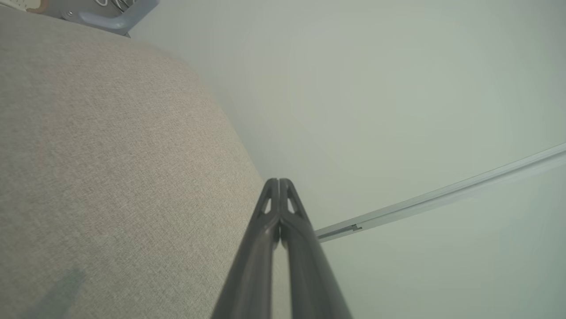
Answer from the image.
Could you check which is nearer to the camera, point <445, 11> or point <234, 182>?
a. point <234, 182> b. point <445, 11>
a.
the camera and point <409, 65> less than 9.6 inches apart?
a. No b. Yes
a.
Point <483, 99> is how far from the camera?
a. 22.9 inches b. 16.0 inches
a.
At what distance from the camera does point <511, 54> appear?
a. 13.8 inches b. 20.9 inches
b.
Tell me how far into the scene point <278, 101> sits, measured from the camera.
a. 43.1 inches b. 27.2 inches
b.
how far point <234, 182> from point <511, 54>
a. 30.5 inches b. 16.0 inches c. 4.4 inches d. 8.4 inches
a.
